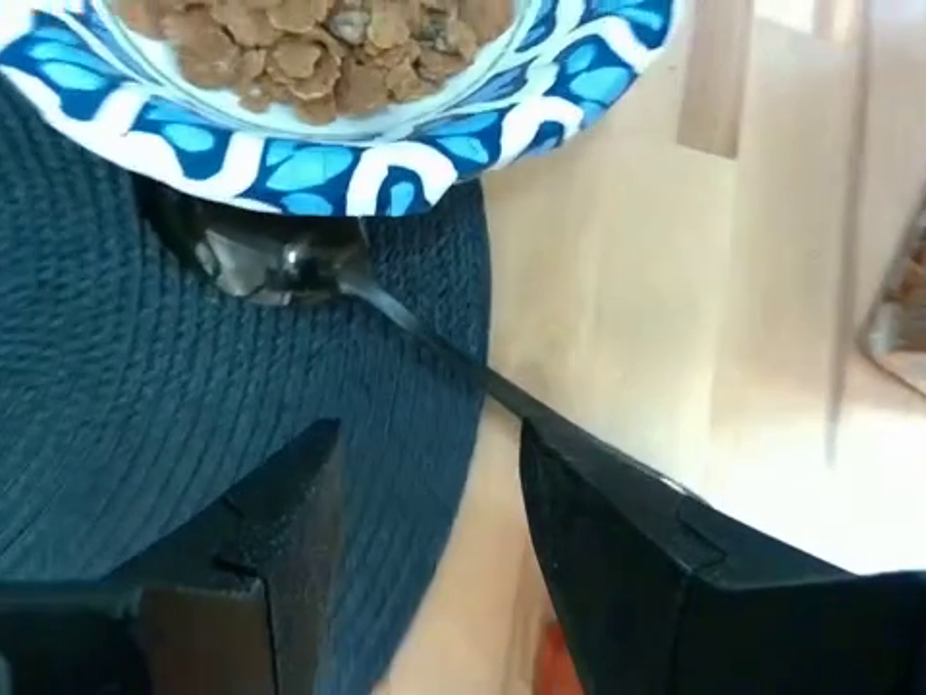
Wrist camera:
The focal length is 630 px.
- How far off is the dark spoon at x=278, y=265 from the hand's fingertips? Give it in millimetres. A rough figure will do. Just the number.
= 81
